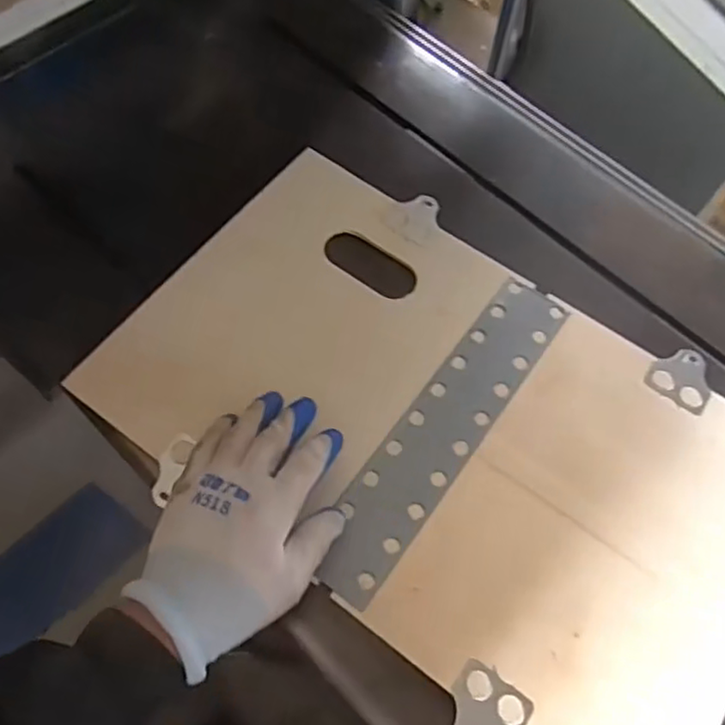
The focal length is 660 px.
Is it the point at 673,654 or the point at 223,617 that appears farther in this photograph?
the point at 673,654

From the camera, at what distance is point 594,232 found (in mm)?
636

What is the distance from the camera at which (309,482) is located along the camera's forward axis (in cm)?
43.3

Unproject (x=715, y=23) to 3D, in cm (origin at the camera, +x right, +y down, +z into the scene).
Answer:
(44.1, -42.3, 82.5)

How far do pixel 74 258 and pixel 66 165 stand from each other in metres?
0.128

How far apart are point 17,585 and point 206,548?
62.0 centimetres

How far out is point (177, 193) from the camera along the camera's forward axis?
0.639 m

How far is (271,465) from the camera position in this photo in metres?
0.440

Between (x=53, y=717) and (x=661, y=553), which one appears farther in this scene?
(x=661, y=553)

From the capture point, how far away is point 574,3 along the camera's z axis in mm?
864

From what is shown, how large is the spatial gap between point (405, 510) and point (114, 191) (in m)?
0.423

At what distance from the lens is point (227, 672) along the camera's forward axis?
1.293m

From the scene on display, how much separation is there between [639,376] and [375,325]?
0.218 meters

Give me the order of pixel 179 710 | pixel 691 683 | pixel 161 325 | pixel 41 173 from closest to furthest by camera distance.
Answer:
pixel 691 683
pixel 161 325
pixel 41 173
pixel 179 710

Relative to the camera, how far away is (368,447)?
50.0cm

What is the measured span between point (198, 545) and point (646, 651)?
1.004 feet

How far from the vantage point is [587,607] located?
1.499 feet

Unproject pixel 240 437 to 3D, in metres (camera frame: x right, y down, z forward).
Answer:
(-0.083, 0.051, 0.453)

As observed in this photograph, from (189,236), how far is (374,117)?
21.5 cm

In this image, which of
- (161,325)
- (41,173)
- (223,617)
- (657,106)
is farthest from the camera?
(657,106)

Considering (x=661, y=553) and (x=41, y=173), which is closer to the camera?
(x=661, y=553)

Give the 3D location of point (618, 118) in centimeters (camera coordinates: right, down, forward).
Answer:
(35.0, -33.2, 90.1)

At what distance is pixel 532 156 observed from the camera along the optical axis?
2.177 ft
